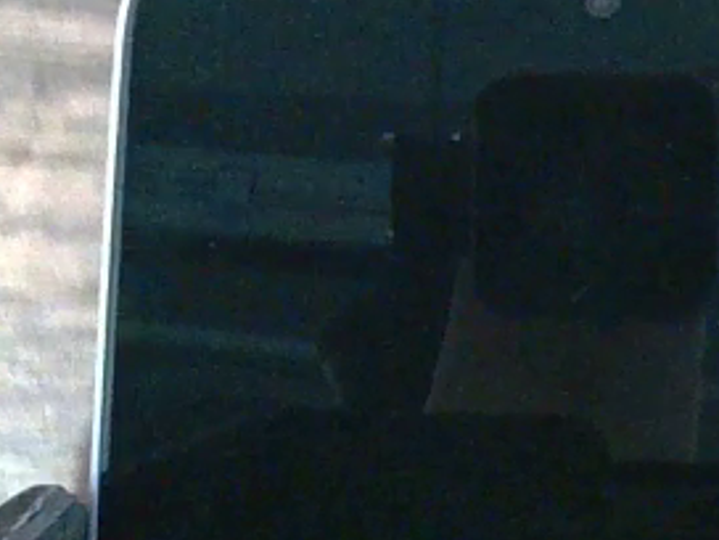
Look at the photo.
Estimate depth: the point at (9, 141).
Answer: about 10.2 centimeters
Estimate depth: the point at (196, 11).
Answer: about 9.2 centimeters
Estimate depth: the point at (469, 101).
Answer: about 8.9 centimeters
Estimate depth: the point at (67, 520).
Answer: about 9.6 centimeters
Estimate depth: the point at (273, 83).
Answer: about 9.2 centimeters
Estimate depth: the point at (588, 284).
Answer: about 8.9 centimeters
